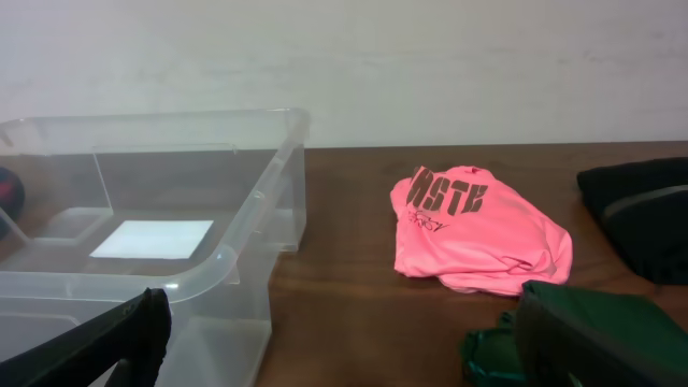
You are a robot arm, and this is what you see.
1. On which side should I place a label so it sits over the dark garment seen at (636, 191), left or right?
right
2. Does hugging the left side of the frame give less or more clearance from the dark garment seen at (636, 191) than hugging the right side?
more
